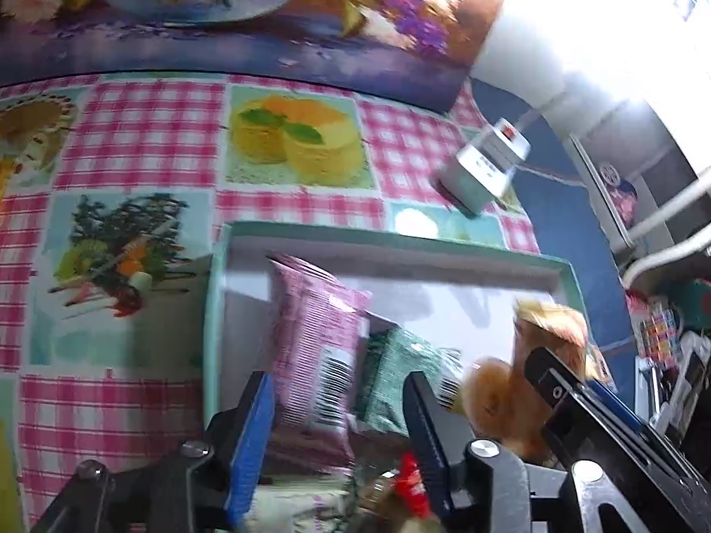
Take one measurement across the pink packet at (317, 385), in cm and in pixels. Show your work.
True size ~ 10.6 cm
Edges: (316, 469), (320, 268)
Apparent size = sqrt((320 - 316)**2 + (469 - 268)**2) = 201 px
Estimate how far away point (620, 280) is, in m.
0.37
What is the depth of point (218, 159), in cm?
24.1
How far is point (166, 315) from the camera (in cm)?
19.0
